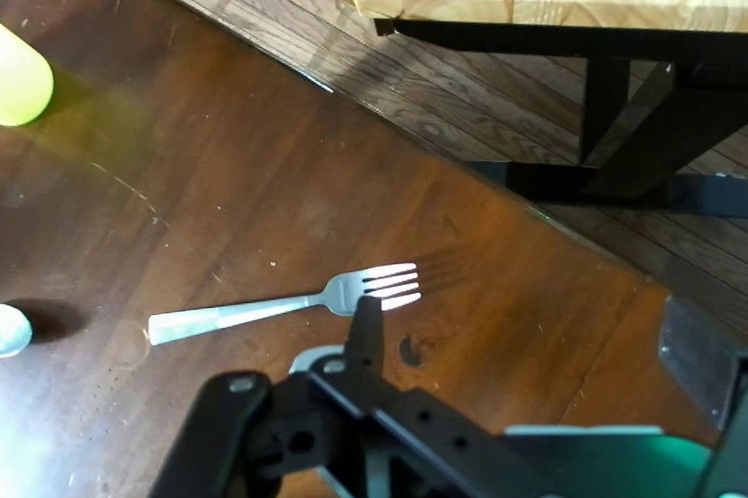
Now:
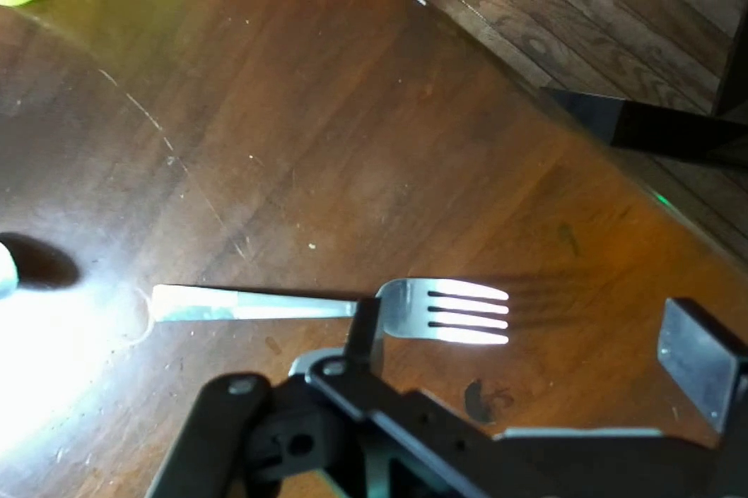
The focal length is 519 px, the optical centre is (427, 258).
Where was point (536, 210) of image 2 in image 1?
[427, 211]
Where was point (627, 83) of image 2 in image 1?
[509, 150]
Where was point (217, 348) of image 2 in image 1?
[206, 356]
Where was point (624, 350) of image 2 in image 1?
[499, 292]
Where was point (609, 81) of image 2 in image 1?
[495, 150]
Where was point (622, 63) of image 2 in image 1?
[503, 135]
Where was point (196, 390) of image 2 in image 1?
[193, 393]
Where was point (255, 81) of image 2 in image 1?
[217, 155]
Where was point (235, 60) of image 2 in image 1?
[200, 143]
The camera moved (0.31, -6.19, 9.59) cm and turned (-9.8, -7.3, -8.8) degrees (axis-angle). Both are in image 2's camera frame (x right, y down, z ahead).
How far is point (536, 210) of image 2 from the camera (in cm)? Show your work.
Same point in image 1: (427, 211)
Lens distortion: small
Without the rotation = (427, 211) rotated by (9.8, 7.3, 8.8) degrees = (509, 124)
Parallax in y = 124 - 210 = -86 px
Pixels from centre = 124 - 258 = -134 px
Depth = (focal length * move down - pixels from centre * move ahead) / parallax = (519 * (-6.19) - (-134) * 9.59) / (-86) = (-3212.61 - (-1285.06)) / (-86) = -1927.55 / (-86) = 22.4 cm
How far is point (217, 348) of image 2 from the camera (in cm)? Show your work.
Same point in image 1: (206, 356)
Lens distortion: small
Without the rotation = (206, 356) rotated by (9.8, 7.3, 8.8) degrees = (278, 236)
Parallax in y = 236 - 348 = -112 px
Pixels from centre = 236 - 258 = -22 px
Depth = (focal length * move down - pixels from centre * move ahead) / parallax = (519 * (-6.19) - (-22) * 9.59) / (-112) = (-3212.61 - (-210.98)) / (-112) = -3001.63 / (-112) = 26.8 cm
